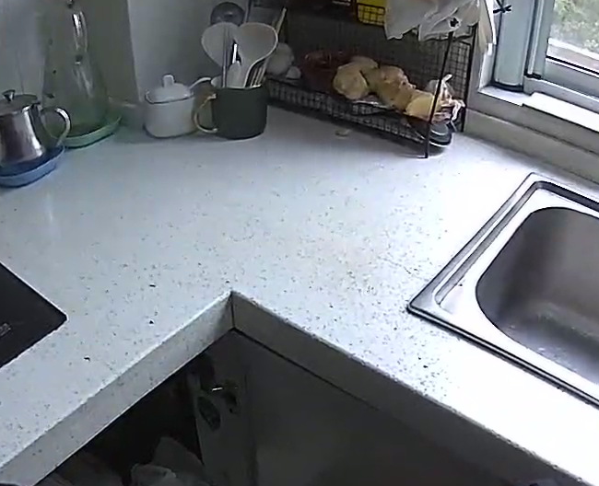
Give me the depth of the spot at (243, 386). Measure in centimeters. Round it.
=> 62
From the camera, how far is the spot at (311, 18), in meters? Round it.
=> 0.94
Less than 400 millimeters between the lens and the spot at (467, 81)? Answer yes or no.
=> No.
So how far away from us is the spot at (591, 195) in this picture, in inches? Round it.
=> 30
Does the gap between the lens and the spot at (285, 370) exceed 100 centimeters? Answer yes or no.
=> No.
